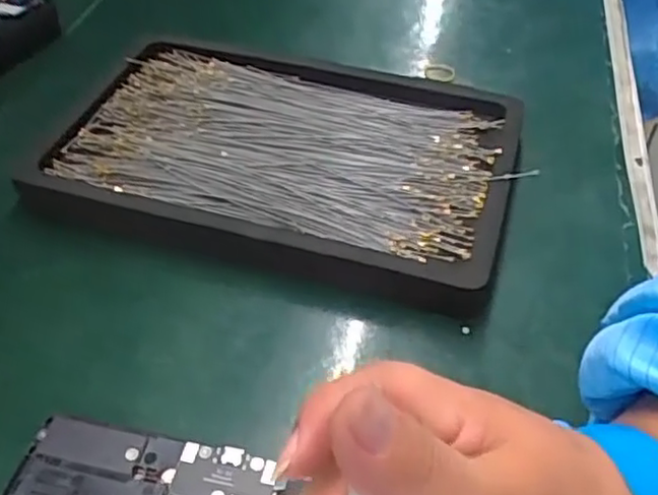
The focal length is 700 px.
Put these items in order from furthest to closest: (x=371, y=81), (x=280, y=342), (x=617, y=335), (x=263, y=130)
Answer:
(x=371, y=81), (x=263, y=130), (x=280, y=342), (x=617, y=335)

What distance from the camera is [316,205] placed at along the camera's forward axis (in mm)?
343

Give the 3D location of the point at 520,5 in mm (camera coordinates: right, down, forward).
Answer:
(146, -185, 534)

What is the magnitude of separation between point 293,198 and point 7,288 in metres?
0.144

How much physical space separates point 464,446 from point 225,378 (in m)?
0.143

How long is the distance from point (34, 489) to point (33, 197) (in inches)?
6.46

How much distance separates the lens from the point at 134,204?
1.128 feet

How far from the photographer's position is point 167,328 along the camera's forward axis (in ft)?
1.043

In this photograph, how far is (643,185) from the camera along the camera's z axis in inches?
15.10

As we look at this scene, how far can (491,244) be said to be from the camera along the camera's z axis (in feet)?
1.104

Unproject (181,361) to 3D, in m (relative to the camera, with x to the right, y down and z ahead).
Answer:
(-0.065, 0.050, 0.306)

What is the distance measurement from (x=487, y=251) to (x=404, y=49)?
20.6 centimetres

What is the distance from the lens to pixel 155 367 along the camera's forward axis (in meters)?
0.303

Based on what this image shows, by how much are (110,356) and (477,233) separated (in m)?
0.181

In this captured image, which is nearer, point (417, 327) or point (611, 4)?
point (417, 327)

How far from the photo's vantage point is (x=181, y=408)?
288 mm

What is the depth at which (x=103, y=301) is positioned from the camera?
328 millimetres

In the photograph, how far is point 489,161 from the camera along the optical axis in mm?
371

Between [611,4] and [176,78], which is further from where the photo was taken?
[611,4]

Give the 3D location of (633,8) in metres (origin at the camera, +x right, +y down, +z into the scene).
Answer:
(0.345, -0.271, 0.794)

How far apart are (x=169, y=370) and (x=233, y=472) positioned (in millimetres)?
68

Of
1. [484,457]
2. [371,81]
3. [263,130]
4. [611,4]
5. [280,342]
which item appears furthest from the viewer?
[611,4]

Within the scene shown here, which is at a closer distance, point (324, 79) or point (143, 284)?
point (143, 284)
